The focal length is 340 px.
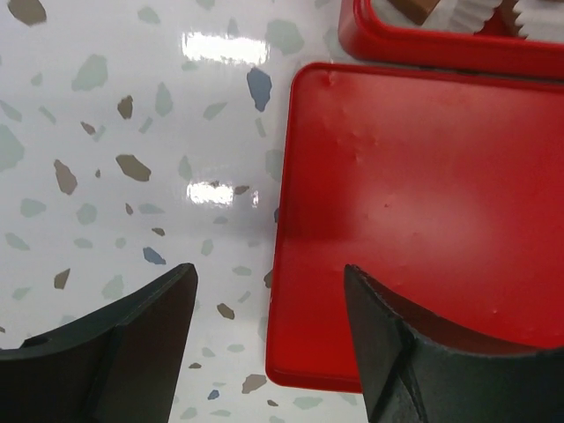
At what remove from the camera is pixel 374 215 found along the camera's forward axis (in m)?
0.199

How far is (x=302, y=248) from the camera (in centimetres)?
20.7

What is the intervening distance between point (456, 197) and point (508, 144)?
0.038 metres

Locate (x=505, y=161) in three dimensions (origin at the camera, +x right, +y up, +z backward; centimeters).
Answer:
(11.9, 2.9, -18.6)

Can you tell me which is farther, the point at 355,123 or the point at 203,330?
the point at 203,330

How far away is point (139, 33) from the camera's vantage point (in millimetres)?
174

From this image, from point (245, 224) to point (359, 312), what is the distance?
10.2 cm

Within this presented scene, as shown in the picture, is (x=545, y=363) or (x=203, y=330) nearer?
(x=545, y=363)

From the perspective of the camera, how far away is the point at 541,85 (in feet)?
0.563

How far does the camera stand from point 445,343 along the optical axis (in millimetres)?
67

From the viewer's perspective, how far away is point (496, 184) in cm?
19.0

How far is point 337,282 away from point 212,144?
111 millimetres

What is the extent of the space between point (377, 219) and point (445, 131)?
6.0 cm

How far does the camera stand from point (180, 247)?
211 mm

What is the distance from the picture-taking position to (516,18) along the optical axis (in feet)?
0.459

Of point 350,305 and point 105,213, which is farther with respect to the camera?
point 105,213

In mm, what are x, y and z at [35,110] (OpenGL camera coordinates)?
(-140, 57, -188)

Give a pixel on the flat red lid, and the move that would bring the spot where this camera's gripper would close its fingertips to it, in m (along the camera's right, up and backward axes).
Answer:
[423, 194], offset (0.085, 0.036, -0.045)
